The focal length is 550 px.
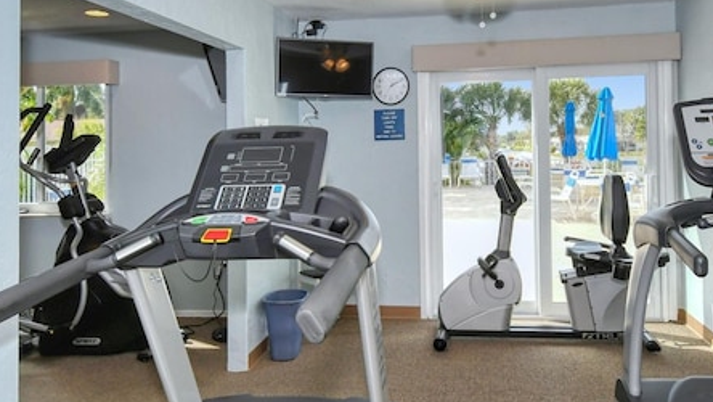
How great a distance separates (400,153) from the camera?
4.40 meters

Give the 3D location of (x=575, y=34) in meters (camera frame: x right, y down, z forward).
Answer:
(1.66, -1.25, 4.10)

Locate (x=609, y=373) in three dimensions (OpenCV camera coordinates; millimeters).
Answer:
(1446, 986, 2980)

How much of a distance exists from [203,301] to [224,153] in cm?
308

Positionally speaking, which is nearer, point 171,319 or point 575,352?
point 171,319

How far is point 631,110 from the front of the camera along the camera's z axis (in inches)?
160

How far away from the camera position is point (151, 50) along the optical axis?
4.67 meters

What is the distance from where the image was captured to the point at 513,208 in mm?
3551

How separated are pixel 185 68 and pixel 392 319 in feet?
8.59

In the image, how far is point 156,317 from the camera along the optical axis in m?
1.88

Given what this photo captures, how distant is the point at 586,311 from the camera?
11.4 feet

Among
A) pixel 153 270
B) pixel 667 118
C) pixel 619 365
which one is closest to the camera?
pixel 153 270

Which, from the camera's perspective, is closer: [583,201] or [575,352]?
[575,352]

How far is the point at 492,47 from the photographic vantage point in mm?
4149

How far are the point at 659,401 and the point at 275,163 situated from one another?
1.81 metres

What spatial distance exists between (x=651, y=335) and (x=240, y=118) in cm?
308

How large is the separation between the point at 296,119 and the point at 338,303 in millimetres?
3365

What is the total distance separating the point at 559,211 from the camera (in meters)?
4.18

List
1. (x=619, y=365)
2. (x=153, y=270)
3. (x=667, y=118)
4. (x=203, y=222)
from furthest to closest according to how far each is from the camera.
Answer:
(x=667, y=118), (x=619, y=365), (x=153, y=270), (x=203, y=222)

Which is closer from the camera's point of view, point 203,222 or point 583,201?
point 203,222

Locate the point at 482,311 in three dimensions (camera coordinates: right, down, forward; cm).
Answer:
(85, 74, 360)

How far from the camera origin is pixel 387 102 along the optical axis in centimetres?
440

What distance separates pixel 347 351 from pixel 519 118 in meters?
2.23
